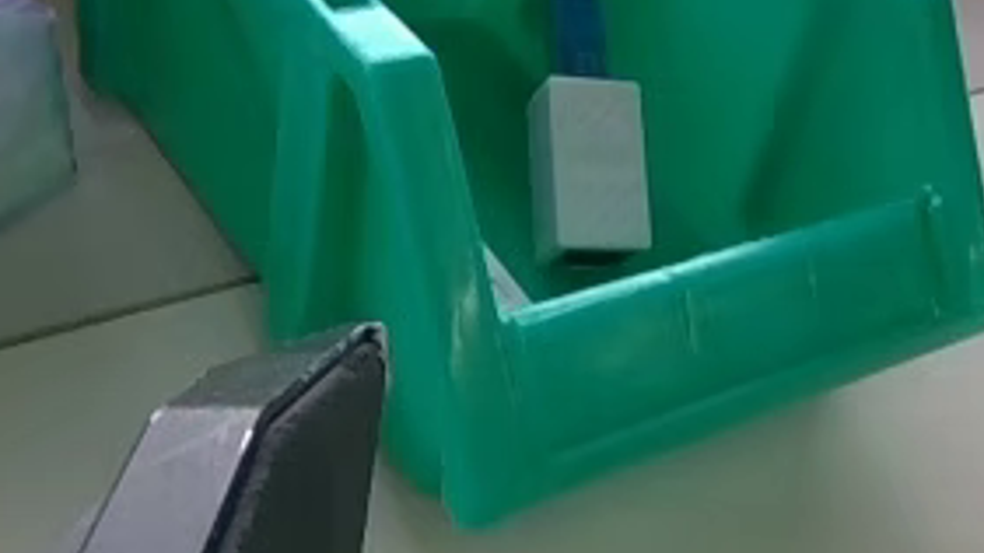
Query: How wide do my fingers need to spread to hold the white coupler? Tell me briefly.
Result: Roughly 2.3 cm.
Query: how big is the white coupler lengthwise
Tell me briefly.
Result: Around 3.7 cm long.
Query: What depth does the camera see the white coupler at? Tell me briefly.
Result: 27.8 cm from the camera.
